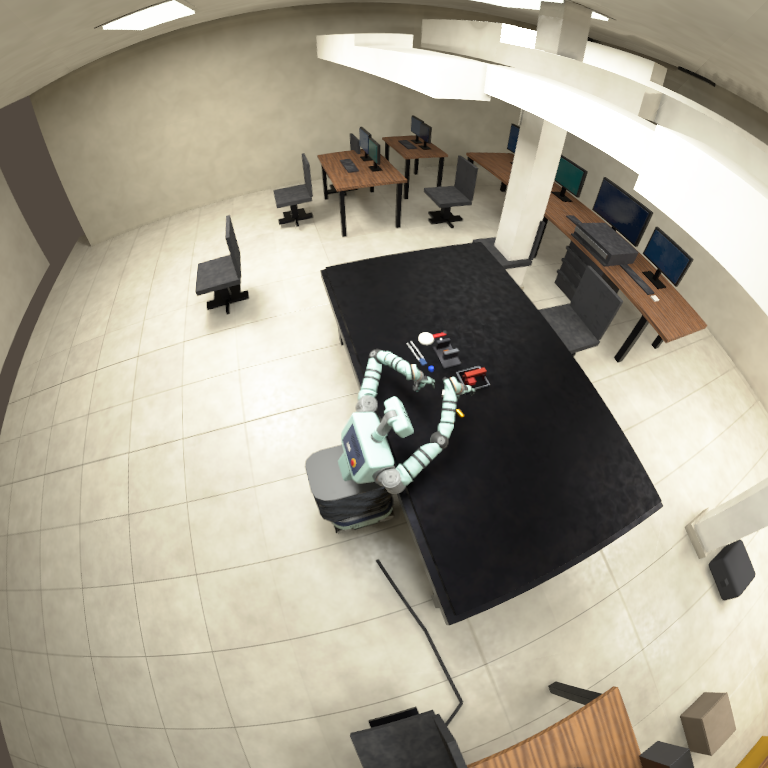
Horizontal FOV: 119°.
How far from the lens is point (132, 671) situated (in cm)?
170.4

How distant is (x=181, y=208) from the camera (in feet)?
17.239

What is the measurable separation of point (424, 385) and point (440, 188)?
377.0 centimetres

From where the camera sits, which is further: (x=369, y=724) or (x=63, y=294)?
(x=63, y=294)

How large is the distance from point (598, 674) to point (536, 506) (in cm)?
167.5

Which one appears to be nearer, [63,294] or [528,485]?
[528,485]

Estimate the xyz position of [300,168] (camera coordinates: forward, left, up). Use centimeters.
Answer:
(550.9, 144.4, 372.6)

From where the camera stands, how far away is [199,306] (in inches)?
151.93

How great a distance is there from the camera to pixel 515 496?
179.8 cm

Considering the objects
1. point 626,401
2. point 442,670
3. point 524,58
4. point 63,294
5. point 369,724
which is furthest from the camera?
point 63,294

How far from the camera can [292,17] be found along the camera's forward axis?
3.314m

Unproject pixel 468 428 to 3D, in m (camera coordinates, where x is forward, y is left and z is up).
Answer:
(2.035, -0.478, -0.252)

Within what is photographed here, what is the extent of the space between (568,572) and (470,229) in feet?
14.468

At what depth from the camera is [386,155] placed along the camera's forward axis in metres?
5.464

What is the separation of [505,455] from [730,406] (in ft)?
12.496

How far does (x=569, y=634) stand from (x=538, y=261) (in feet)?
14.045

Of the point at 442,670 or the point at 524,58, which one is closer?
the point at 442,670

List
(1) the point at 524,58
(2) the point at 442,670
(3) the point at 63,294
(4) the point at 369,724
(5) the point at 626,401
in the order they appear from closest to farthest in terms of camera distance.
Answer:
(4) the point at 369,724, (2) the point at 442,670, (1) the point at 524,58, (5) the point at 626,401, (3) the point at 63,294

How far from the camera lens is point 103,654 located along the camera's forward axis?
1728mm

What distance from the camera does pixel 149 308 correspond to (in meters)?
3.873

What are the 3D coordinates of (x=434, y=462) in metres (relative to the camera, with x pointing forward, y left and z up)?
(1.915, -0.268, -0.417)

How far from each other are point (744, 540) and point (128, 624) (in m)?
5.636

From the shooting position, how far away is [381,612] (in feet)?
7.111
